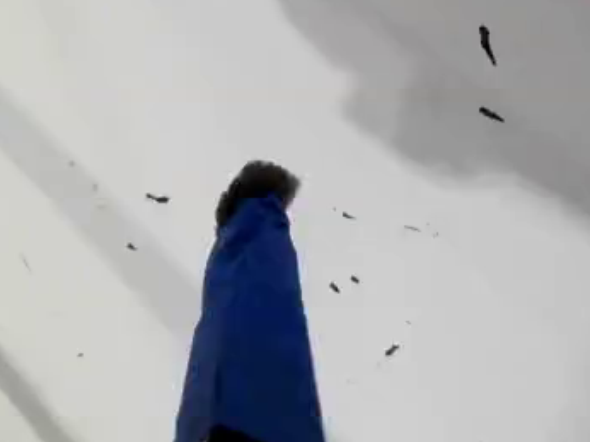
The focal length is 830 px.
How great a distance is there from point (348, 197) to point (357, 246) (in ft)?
0.049

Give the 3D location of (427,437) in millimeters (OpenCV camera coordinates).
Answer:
(39, 64, 249)

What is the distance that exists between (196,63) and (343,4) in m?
0.051

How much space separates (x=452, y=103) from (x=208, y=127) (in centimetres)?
7.7

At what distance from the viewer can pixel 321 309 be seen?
252 millimetres

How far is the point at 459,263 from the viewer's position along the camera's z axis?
218 mm

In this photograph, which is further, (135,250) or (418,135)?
(135,250)

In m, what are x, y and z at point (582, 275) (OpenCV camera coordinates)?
(0.066, 0.013, 0.201)

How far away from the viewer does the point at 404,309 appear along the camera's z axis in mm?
234

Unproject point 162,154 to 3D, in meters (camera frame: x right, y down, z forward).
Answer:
(-0.042, -0.021, 0.262)

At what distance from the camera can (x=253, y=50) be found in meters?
0.226

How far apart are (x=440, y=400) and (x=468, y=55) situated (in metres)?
0.099

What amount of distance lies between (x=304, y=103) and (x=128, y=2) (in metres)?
0.063

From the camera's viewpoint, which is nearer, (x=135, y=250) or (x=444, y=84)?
(x=444, y=84)

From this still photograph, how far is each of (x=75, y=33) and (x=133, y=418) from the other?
16.1 centimetres

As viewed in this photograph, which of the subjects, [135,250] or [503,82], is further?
[135,250]

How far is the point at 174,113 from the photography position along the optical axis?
9.89 inches

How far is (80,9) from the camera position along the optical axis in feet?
0.839

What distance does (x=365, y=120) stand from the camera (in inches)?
8.51

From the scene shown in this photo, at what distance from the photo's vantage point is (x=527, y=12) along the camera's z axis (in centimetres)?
18.4

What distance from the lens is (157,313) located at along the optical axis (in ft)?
0.978
